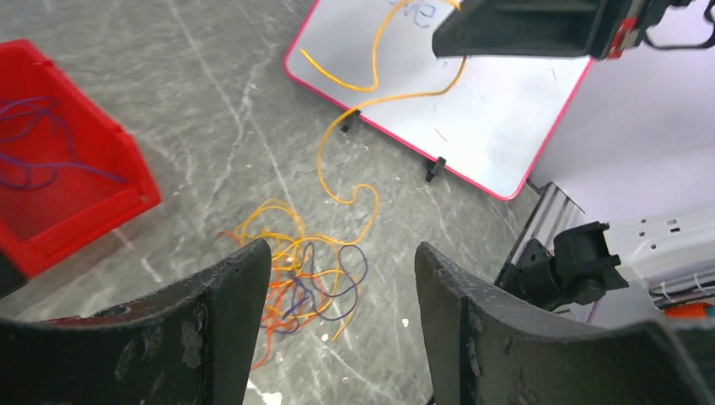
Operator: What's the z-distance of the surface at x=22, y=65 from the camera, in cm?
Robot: About 33.0 cm
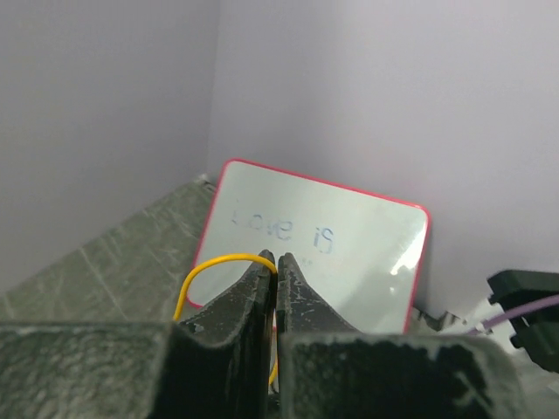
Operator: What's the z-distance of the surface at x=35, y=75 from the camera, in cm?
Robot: About 54.6 cm
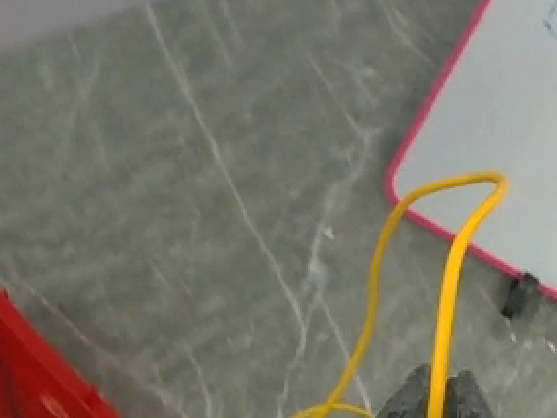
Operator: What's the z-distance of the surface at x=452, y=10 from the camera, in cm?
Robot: About 80.7 cm
